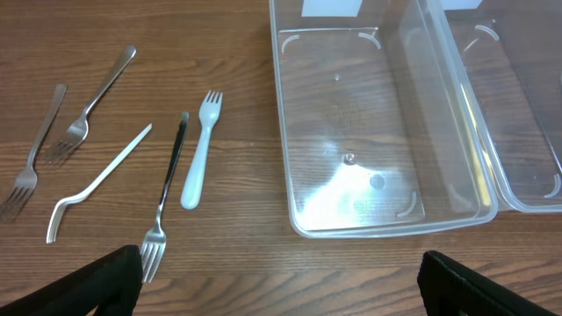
Were the photo printed and hung upside down on a wall, which of the white plastic utensil at pixel (x=209, y=111) or the black-handled metal fork at pixel (x=154, y=237) would be seen nearer the ceiling?
[A] the white plastic utensil
[B] the black-handled metal fork
B
If you crop this photo a little at a time from the bottom edge, which of the white plastic utensil at pixel (x=209, y=111) or the black-handled metal fork at pixel (x=154, y=237) gets cut off first?
[A] the black-handled metal fork
[B] the white plastic utensil
A
From the camera's view, if the gripper moved a little rightward, would the space between it and the black-handled metal fork at pixel (x=154, y=237) get larger or smaller?
[A] larger
[B] smaller
A
